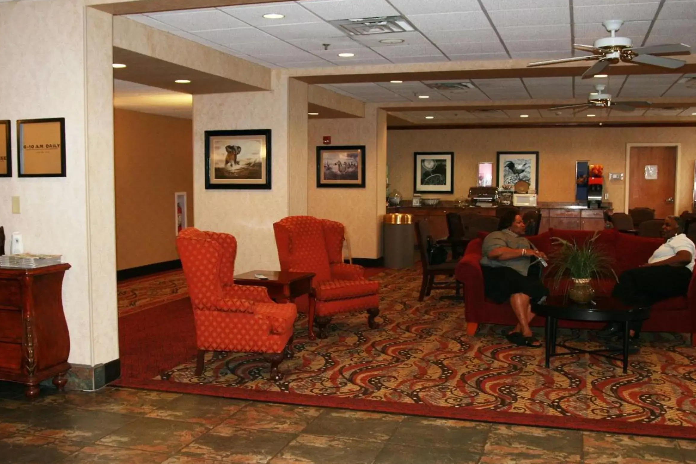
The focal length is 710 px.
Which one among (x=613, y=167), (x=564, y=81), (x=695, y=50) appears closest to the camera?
(x=695, y=50)

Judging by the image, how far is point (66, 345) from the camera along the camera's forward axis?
527 cm

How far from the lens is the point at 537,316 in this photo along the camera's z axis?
7128 millimetres

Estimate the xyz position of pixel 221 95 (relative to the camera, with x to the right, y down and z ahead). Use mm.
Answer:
(-1594, -1723, 8970)

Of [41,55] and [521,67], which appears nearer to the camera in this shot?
[41,55]

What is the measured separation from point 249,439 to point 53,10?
342 cm

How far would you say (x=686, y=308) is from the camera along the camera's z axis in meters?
6.72

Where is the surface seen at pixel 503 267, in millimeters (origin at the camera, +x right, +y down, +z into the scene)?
(1520, 350, 6998)

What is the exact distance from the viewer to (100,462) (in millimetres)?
3939

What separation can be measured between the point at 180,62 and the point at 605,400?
4892 millimetres

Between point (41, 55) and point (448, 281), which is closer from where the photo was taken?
point (41, 55)

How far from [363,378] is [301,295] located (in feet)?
4.67

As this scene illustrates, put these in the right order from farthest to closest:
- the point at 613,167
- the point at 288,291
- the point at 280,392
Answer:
the point at 613,167 > the point at 288,291 > the point at 280,392

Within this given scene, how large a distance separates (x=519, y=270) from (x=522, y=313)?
1.54 feet

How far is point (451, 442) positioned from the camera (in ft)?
14.1

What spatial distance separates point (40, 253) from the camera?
17.6ft

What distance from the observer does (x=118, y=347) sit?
228 inches

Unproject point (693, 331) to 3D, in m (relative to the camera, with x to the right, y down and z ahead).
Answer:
(3.24, 0.94, 6.72)

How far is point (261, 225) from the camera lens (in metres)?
8.91

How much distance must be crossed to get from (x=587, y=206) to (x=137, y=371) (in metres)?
10.7

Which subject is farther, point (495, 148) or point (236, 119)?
point (495, 148)

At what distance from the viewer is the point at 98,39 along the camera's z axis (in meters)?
5.32

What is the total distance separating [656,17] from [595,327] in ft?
9.29
